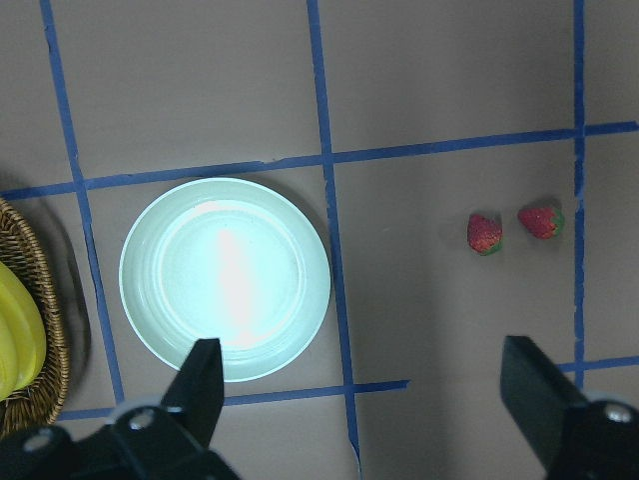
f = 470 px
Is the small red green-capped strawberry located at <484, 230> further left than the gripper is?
No.
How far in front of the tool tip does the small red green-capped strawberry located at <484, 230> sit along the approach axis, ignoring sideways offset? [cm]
That'd be 28.0 centimetres.
